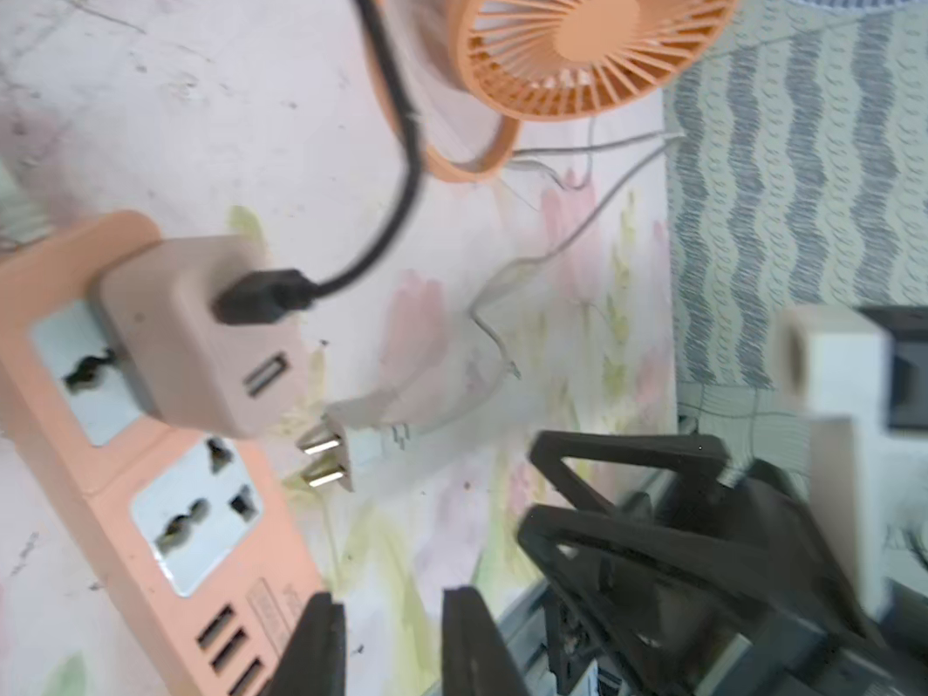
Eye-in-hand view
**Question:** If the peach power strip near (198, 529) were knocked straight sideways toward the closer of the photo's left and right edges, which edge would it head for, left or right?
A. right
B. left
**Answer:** B

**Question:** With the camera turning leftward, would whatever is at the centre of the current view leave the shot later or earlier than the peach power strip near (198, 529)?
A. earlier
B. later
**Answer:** A

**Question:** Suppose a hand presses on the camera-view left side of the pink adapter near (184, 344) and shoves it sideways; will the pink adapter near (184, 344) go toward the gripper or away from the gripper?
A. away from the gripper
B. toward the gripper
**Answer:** B

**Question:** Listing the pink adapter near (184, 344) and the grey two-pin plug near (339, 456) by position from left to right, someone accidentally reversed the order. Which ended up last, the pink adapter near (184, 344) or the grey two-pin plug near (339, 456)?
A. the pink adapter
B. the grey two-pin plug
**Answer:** A

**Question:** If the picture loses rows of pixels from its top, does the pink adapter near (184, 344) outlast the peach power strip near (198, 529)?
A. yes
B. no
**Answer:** B

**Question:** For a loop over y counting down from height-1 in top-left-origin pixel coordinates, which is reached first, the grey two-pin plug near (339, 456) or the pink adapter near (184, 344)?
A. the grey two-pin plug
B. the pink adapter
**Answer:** A

